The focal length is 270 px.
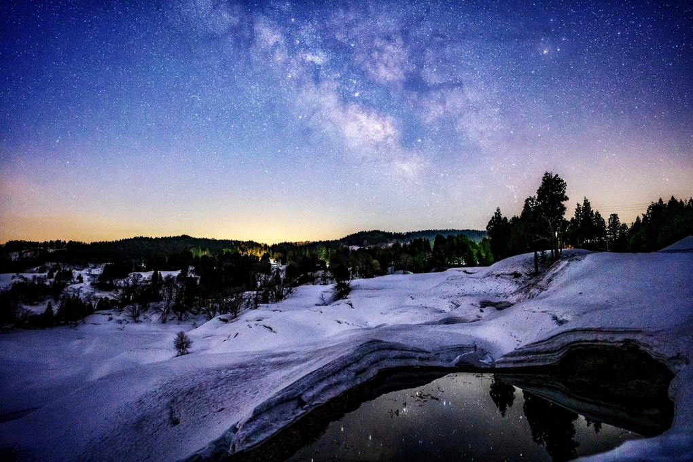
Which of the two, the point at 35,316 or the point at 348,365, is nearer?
the point at 348,365

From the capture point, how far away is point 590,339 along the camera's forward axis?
565 inches

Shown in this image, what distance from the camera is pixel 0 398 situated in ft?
71.9

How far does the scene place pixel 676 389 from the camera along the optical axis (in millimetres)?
10227

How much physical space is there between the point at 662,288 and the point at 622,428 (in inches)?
544

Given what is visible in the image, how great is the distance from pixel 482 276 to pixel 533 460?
44.7m

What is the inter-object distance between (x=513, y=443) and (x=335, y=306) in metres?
36.2

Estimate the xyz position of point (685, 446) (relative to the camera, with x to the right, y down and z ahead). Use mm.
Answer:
(8629, 5467, 6863)

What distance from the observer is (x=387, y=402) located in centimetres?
1230

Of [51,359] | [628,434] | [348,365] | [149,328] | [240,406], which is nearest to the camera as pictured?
[628,434]

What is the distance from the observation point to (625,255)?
2836 centimetres

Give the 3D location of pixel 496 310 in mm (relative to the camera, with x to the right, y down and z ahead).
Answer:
(16298, 8572, 29234)

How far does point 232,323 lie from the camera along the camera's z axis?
133 ft

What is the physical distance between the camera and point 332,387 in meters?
13.2

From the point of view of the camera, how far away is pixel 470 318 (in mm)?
26188

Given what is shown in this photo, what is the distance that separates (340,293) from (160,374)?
42.4m

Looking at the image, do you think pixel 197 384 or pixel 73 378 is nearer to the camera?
pixel 197 384

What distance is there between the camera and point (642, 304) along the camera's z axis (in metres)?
15.9

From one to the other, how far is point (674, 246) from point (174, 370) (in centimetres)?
6613

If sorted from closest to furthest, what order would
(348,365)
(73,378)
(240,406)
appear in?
1. (240,406)
2. (348,365)
3. (73,378)

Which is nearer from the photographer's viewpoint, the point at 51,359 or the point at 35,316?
the point at 51,359

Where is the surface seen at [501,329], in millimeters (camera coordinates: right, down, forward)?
(11305, 7149, 19656)

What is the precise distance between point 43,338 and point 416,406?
74214mm
